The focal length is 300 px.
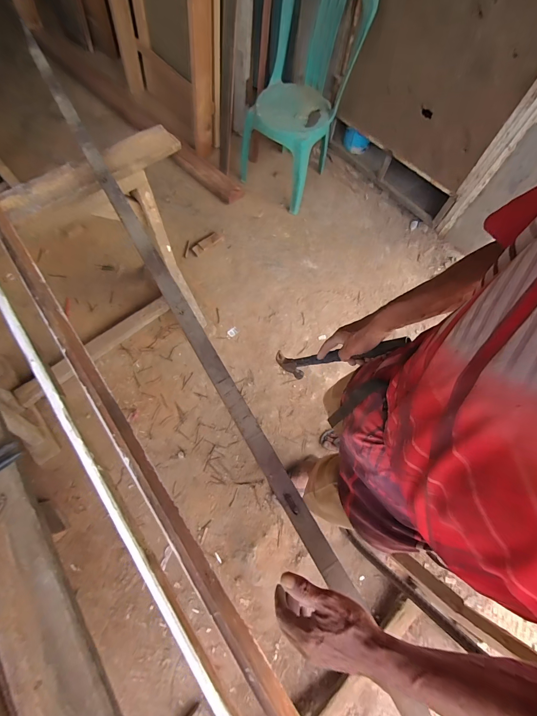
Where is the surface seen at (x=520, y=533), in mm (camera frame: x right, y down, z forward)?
(157, 109, 187)

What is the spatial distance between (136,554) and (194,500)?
791 millimetres

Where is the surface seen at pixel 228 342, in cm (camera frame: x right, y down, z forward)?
(-19.7, -7.7, 145.1)

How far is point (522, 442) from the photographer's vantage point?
179 mm

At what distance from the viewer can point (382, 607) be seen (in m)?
1.094

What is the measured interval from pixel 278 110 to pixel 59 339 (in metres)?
1.525

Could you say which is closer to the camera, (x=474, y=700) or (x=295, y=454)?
(x=474, y=700)

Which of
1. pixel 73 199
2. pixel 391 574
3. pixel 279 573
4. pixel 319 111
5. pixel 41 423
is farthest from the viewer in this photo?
pixel 319 111

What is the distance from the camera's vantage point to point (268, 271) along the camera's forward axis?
1.647 m

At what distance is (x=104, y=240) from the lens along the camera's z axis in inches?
67.87

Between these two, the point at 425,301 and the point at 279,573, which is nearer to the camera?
the point at 425,301

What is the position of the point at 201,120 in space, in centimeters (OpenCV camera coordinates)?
(-40.5, -143.7, 177.7)

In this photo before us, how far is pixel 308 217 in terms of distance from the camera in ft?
5.778

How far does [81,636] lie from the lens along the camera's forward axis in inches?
17.20

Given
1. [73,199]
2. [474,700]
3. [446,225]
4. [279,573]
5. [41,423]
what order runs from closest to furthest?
[474,700]
[73,199]
[279,573]
[41,423]
[446,225]

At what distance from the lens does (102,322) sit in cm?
148.0

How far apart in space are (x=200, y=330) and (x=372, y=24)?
65.31 inches

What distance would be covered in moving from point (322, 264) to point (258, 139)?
3.007 ft

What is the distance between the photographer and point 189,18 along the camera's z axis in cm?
140.0

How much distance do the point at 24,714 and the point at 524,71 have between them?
2.200 m

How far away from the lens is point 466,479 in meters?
0.236

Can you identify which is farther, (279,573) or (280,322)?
(280,322)

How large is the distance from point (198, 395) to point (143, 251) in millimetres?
815
